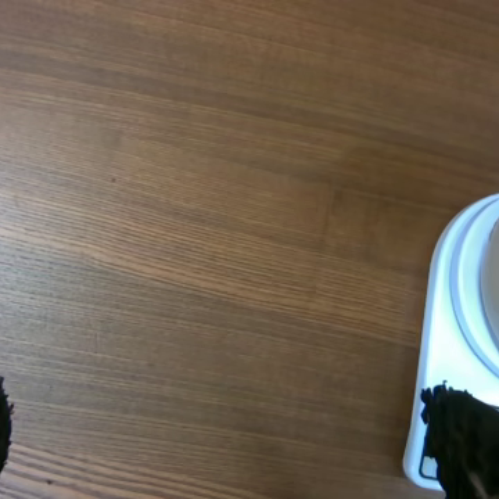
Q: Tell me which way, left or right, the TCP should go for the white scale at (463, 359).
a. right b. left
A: a
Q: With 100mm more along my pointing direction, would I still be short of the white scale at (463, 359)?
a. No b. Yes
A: b
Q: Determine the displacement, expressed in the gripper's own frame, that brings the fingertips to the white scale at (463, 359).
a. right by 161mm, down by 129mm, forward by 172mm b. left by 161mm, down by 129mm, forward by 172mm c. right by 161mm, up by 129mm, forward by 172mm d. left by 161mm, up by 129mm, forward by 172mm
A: a
